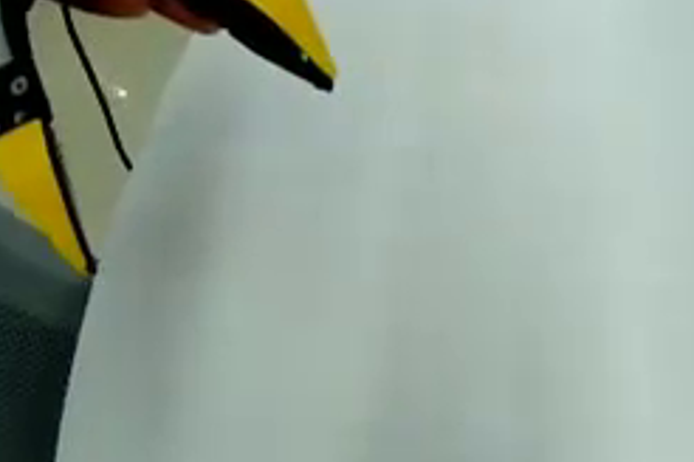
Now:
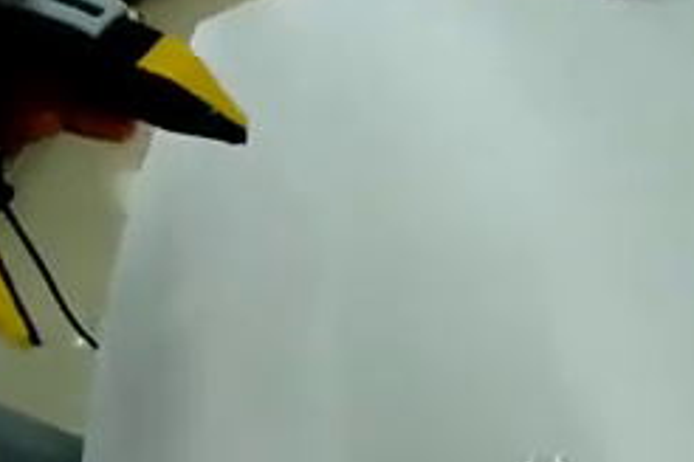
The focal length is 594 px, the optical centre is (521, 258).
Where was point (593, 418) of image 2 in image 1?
[575, 410]
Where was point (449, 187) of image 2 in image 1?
[517, 121]
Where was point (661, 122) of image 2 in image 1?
out of view
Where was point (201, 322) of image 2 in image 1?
[239, 184]
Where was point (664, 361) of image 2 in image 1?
[657, 380]
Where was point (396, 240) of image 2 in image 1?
[449, 161]
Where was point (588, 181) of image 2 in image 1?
[653, 165]
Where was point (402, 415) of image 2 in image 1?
[404, 345]
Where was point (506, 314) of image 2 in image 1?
[530, 278]
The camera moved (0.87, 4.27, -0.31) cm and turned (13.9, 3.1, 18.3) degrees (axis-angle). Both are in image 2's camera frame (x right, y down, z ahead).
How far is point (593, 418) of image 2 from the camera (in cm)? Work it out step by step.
Same point in image 1: (575, 410)
Lens distortion: small
Corrected for the turn = (575, 410) rotated by (-13.9, -3.1, -18.3) degrees = (620, 550)
Parallax in y = 550 - 418 = 132 px
Pixels from centre = 550 - 258 = 292 px
Depth = (focal length * move down - pixels from centre * move ahead) / parallax = (594 * 4.27 - 292 * (-0.31)) / 132 = (2536.38 - (-90.52)) / 132 = 2626.9 / 132 = 19.9 cm
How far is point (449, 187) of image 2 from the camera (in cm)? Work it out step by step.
Same point in image 1: (517, 121)
Lens distortion: small
Corrected for the turn = (517, 121) rotated by (-13.9, -3.1, -18.3) degrees = (466, 278)
Parallax in y = 278 - 187 = 91 px
Pixels from centre = 278 - 258 = 20 px
Depth = (focal length * move down - pixels from centre * move ahead) / parallax = (594 * 4.27 - 20 * (-0.31)) / 91 = (2536.38 - (-6.2)) / 91 = 2542.58 / 91 = 27.9 cm
